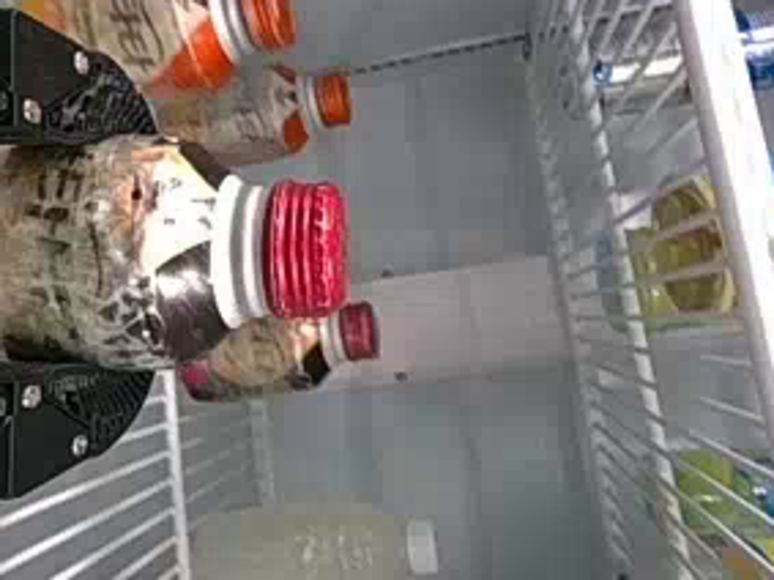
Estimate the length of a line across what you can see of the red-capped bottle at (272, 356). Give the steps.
Real size ≈ 13.2 cm
Edge pixels: (178, 372), (378, 338)
Apparent size = √((378 - 178)² + (372 - 338)²) = 203 px
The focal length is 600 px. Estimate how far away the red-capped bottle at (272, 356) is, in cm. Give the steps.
Distance = focal length · real size / apparent size = 600 · 13.2 / 203 = 39.0 cm
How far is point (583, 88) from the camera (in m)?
0.34
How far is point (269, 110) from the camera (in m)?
0.40
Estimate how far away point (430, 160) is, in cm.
54.8
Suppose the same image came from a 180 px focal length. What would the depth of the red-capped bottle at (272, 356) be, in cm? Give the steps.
Distance = focal length · real size / apparent size = 180 · 13.2 / 203 = 11.7 cm
